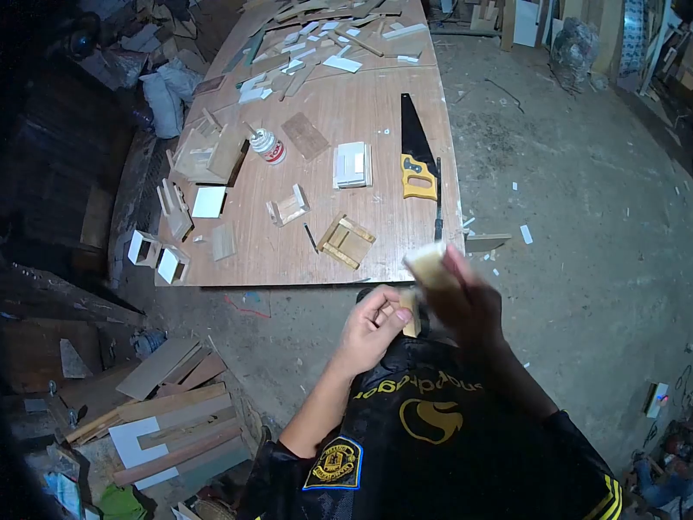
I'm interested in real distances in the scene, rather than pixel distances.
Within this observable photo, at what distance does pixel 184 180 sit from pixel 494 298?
1.266m

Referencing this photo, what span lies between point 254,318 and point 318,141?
1250 millimetres

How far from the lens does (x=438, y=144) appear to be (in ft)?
2.370

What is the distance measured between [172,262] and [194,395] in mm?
1049

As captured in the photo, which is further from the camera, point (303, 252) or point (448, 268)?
point (303, 252)

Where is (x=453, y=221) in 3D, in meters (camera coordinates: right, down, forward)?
(0.292, -0.109, 0.688)

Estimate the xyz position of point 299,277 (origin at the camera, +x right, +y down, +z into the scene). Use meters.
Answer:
(-0.141, 0.050, 0.783)

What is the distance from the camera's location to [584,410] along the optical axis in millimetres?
1091

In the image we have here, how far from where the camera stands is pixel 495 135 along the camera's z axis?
1.404 meters

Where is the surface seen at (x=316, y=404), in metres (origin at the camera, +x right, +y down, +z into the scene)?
(-0.048, 0.200, 0.332)

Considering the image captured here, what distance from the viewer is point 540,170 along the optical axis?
133.2 cm

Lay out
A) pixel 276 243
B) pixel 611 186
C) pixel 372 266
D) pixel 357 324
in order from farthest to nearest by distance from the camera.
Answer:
pixel 611 186 > pixel 276 243 > pixel 372 266 > pixel 357 324

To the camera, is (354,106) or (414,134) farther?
(354,106)

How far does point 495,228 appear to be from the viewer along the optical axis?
1.354 metres

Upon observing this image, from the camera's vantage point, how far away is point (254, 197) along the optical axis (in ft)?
2.854

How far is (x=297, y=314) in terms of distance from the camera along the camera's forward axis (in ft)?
5.241

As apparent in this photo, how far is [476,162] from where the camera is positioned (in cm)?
141.5

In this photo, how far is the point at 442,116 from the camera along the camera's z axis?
2.403 feet

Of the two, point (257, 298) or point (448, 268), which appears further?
point (257, 298)

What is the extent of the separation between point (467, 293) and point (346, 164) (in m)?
0.580

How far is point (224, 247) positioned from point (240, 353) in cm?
109.2

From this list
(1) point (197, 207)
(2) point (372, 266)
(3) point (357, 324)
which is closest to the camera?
(3) point (357, 324)

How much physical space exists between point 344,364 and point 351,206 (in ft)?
1.763
